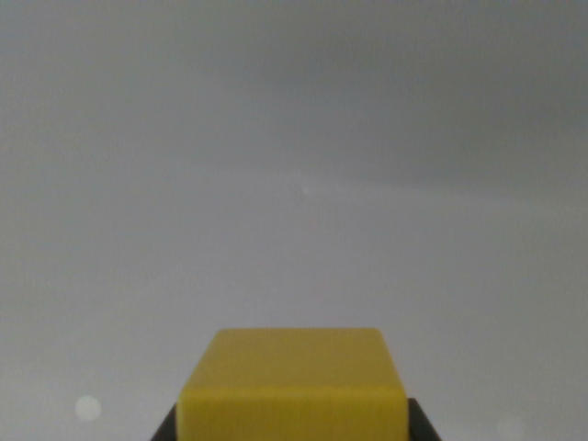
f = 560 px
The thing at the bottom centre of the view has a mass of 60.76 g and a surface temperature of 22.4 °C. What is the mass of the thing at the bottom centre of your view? 60.76 g
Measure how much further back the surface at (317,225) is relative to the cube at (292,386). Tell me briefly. 221 millimetres more distance.
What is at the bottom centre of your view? It is a yellow block.
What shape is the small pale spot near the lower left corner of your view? The pale spot is round.
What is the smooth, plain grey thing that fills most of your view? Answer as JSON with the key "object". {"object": "flat surface"}
